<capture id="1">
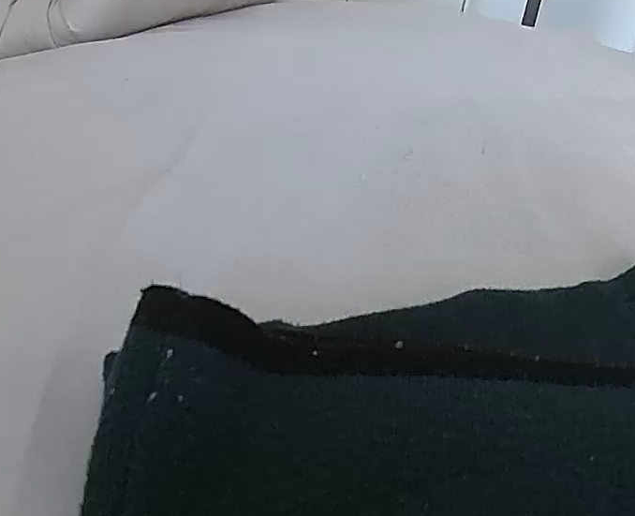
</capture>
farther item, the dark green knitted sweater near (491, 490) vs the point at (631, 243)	The point at (631, 243).
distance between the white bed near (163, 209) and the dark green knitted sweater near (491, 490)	197 mm.
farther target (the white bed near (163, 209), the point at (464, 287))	The white bed near (163, 209).
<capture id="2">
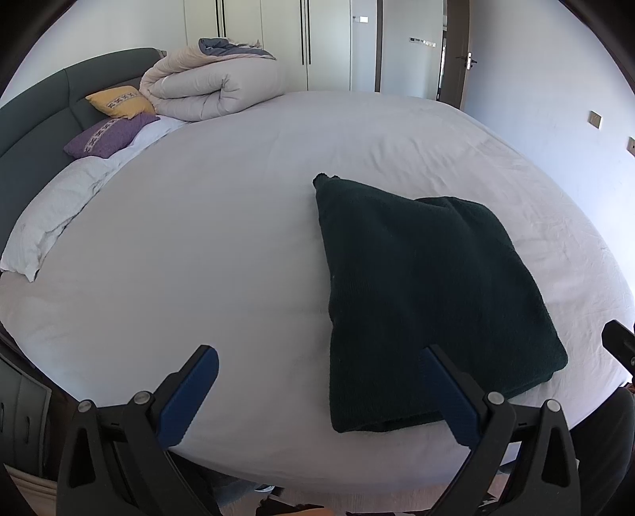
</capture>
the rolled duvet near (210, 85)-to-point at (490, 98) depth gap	583 mm.
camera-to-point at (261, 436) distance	152 mm.
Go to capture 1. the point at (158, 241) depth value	242 mm.
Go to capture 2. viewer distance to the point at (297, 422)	161 mm.
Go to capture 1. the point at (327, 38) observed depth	705 mm.
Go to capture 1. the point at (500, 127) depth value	413 mm.
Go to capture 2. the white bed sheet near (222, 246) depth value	294 mm.
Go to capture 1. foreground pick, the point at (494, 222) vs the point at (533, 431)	The point at (533, 431).
